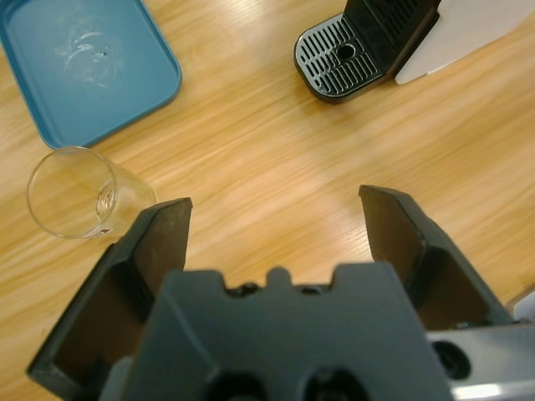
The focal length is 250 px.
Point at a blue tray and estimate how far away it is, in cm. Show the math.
Pixel: (94, 63)
Edge pixels: (18, 85), (153, 21)
Apparent size = sqrt((153 - 18)**2 + (85 - 21)**2) = 149 px
Actual size ~ 17.2 cm
Depth = focal length * actual size / apparent size = 250 * 17.2 / 149 = 28.9 cm
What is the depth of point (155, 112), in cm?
27.9
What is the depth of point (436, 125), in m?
0.283
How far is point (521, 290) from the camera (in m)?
0.269
